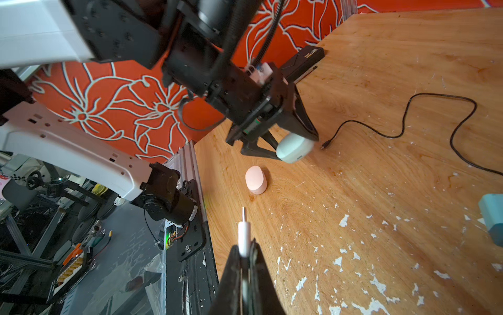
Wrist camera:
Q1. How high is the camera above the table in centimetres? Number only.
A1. 29.7

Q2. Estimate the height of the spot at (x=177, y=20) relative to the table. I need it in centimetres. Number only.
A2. 29.5

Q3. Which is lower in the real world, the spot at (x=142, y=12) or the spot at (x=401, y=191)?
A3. spot at (x=401, y=191)

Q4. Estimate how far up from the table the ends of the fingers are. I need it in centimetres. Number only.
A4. 20.6

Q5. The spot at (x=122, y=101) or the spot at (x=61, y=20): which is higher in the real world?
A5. spot at (x=61, y=20)

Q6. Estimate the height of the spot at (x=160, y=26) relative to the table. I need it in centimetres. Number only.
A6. 30.0

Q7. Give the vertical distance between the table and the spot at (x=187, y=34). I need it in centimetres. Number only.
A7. 28.3

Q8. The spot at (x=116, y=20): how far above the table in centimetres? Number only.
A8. 32.1

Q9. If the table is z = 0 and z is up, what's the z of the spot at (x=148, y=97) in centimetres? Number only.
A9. 19.6

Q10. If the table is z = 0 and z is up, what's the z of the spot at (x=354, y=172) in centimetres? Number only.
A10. 0.0

